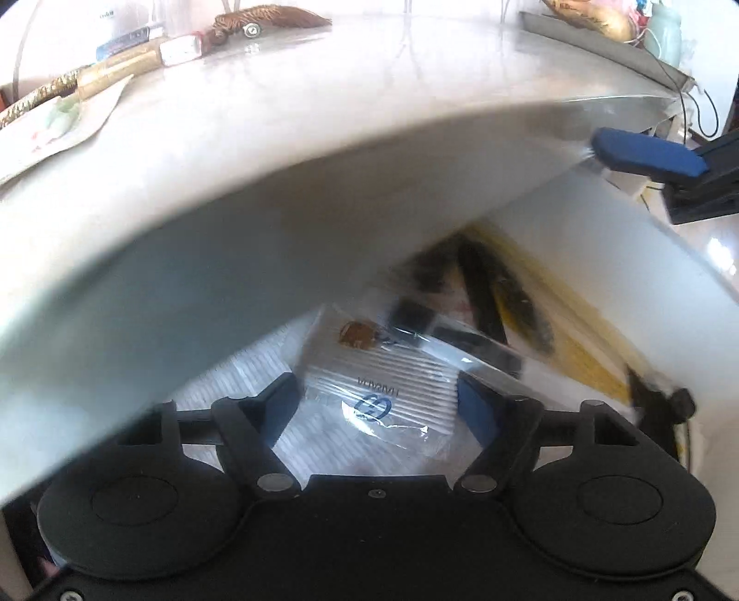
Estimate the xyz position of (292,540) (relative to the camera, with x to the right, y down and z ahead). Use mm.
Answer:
(-14, 40, 48)

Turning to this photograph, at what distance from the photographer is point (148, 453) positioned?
2.53 inches

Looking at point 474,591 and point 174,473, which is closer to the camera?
point 474,591

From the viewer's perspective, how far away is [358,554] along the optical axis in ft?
0.152

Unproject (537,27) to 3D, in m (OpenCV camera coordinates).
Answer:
(0.313, -0.534, 0.470)

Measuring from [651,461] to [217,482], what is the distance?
0.097 metres

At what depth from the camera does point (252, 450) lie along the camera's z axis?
7.5 centimetres

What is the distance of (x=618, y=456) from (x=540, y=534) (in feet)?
0.107

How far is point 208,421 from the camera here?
0.285 feet

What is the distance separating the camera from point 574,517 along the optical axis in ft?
0.157

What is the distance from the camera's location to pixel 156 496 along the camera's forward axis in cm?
5.2

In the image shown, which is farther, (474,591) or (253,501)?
(253,501)

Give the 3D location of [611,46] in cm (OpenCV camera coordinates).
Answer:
(43.0, -47.0, 40.0)

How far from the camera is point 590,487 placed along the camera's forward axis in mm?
54

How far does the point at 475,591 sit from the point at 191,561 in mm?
44

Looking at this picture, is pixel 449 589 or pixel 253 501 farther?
pixel 253 501

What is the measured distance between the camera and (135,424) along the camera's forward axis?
0.078 metres

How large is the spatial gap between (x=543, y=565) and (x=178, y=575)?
59mm

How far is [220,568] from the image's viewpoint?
4.0 cm

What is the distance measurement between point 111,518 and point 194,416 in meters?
0.045
